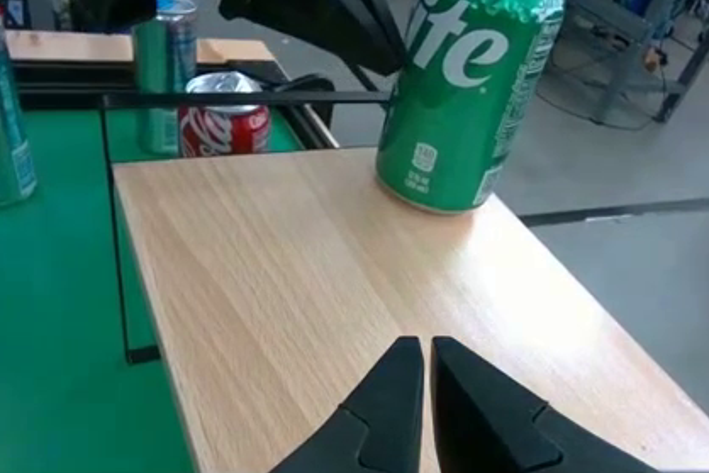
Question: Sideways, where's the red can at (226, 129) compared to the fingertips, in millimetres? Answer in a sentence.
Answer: The lateral move that lines the hand up with the red can at (226, 129) is 118 mm left.

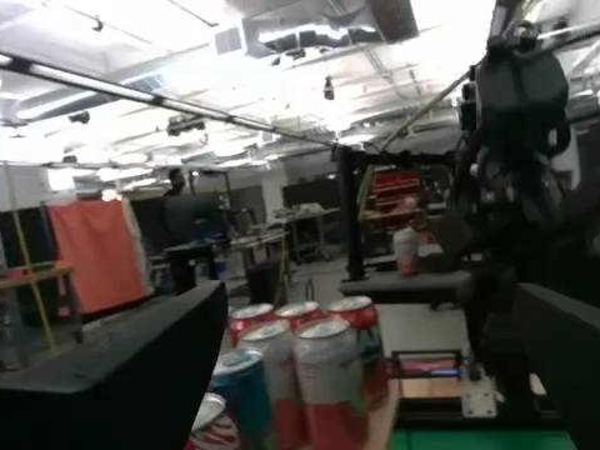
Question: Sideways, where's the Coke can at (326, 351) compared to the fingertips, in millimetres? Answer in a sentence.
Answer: The lateral move that lines the hand up with the Coke can at (326, 351) is 18 mm left.

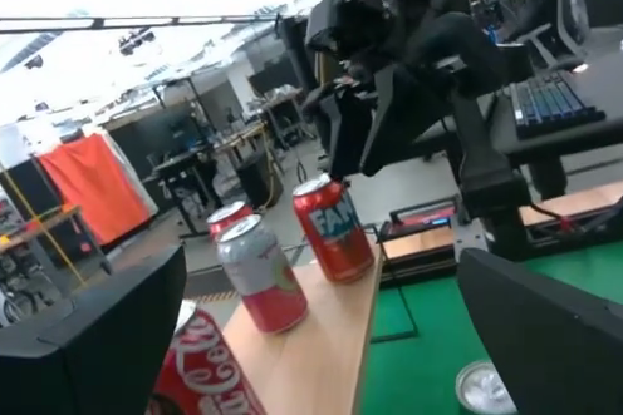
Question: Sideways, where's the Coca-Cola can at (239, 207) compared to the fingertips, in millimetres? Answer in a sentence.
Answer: The lateral move that lines the hand up with the Coca-Cola can at (239, 207) is 72 mm left.

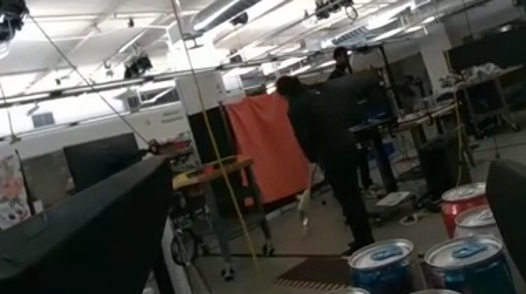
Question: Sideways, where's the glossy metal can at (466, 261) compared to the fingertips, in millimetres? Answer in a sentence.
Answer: The lateral move that lines the hand up with the glossy metal can at (466, 261) is 102 mm right.

